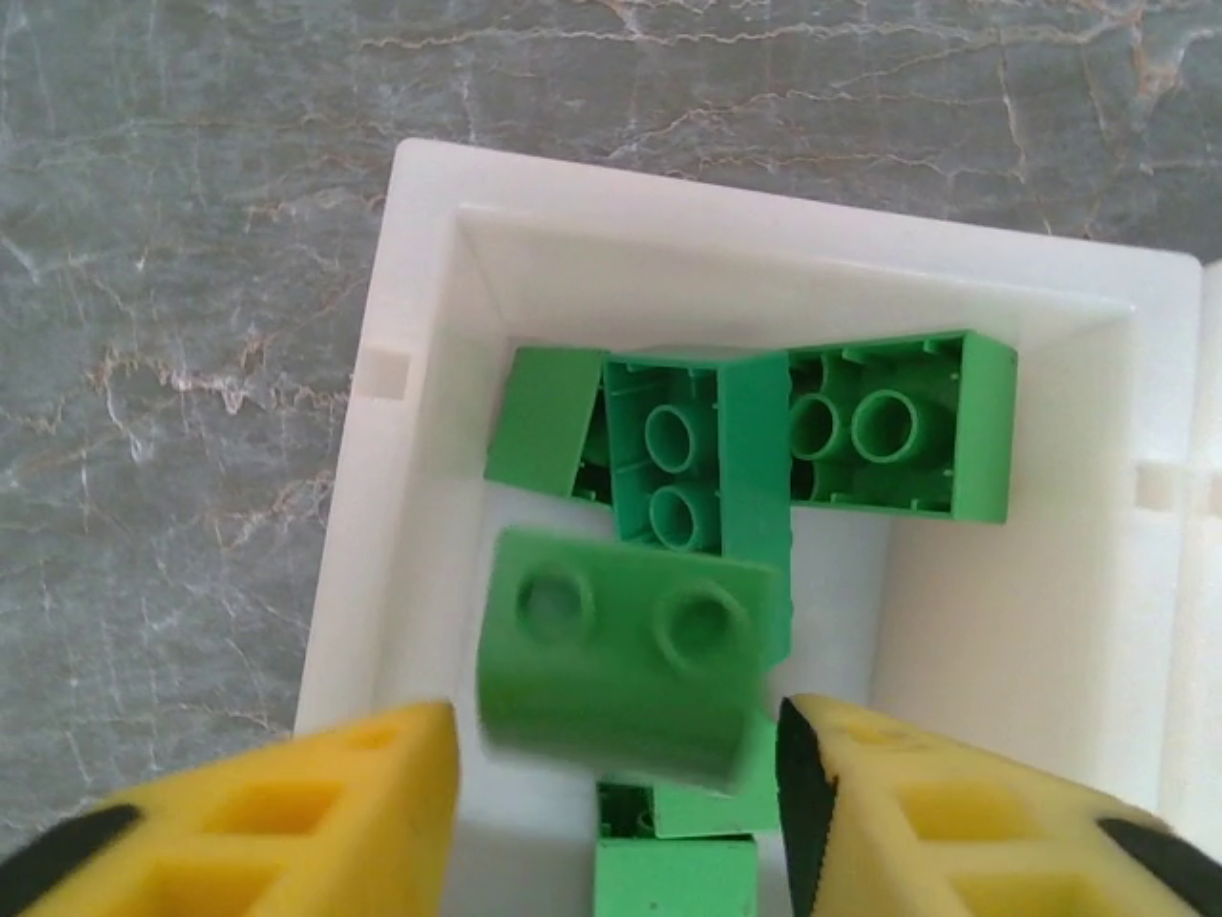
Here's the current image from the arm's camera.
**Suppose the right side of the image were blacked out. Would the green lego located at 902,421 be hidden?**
Yes

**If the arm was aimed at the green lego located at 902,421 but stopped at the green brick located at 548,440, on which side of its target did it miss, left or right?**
Left

